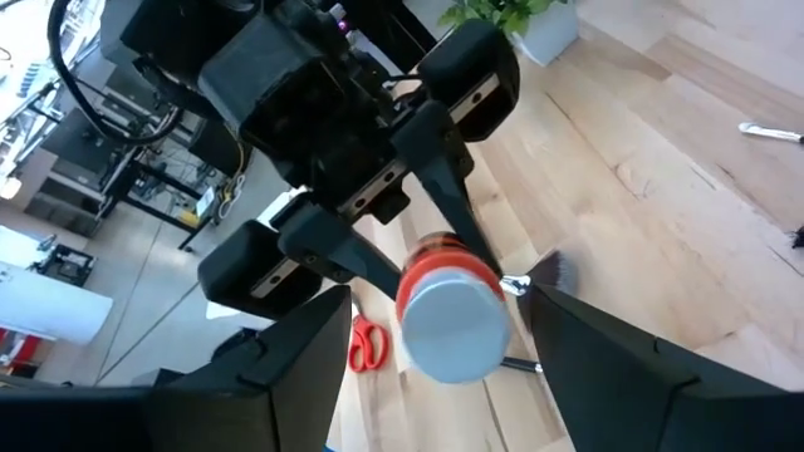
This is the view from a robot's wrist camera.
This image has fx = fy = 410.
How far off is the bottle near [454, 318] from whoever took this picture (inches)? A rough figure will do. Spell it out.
Four inches.

